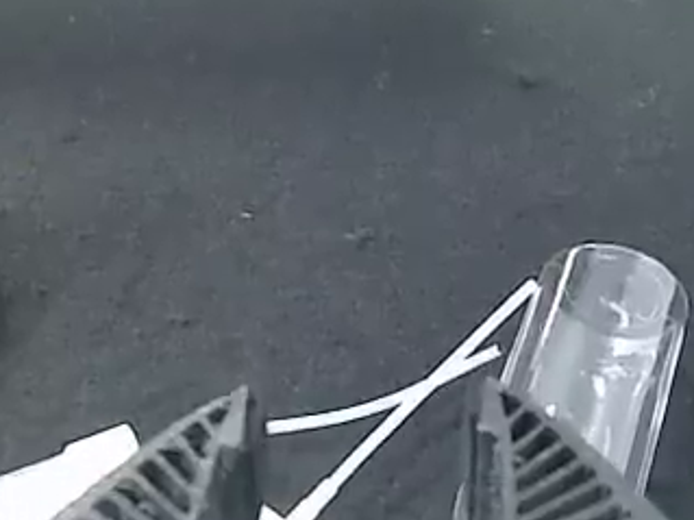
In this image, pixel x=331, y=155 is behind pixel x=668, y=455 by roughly 9cm.
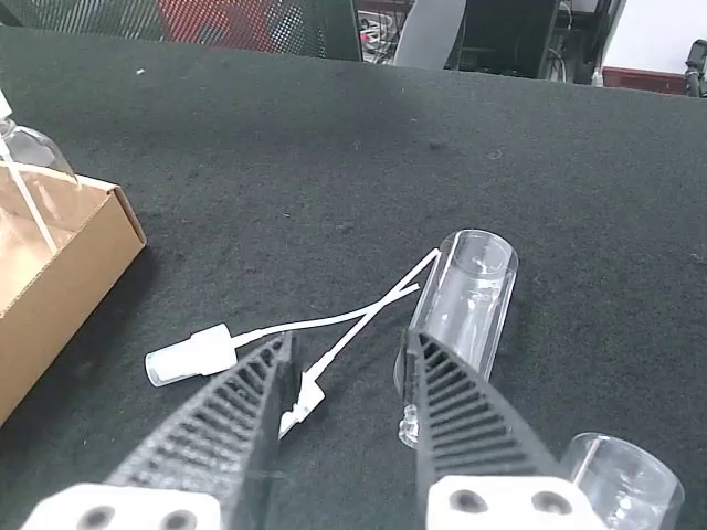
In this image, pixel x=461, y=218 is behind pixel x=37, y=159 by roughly 6cm.
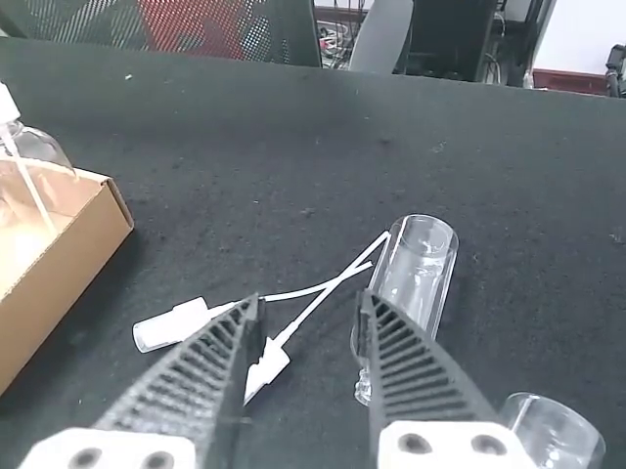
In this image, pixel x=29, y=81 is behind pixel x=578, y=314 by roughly 23cm.
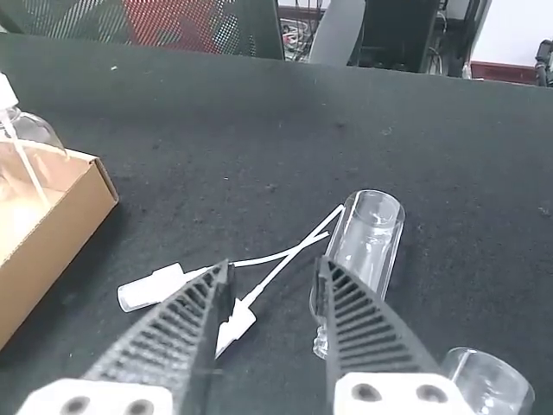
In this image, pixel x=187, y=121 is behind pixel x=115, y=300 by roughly 12cm.
